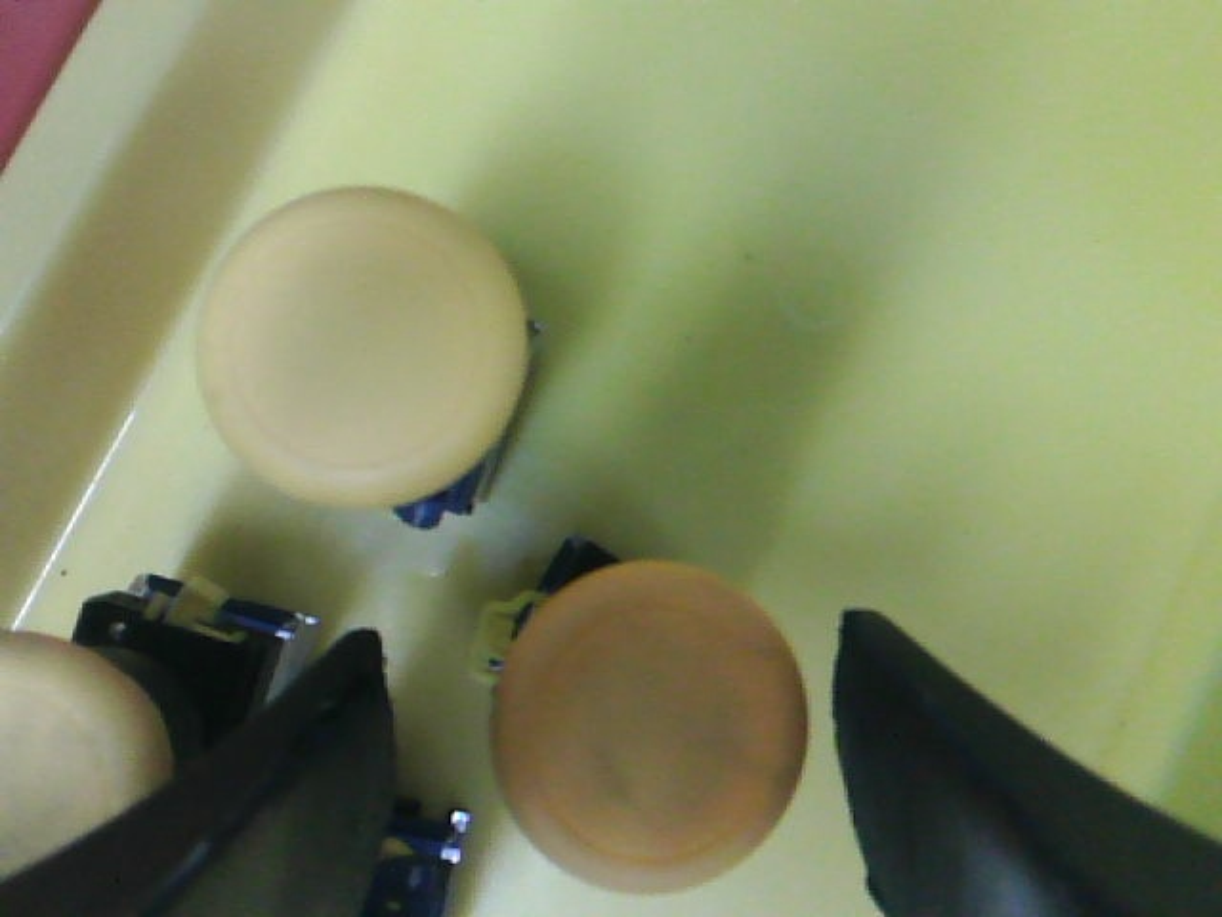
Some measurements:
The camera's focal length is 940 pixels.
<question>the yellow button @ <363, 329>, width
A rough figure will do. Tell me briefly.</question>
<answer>4 cm</answer>
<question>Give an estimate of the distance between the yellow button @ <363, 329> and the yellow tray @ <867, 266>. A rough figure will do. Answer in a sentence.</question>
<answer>My estimate is 12 cm.</answer>
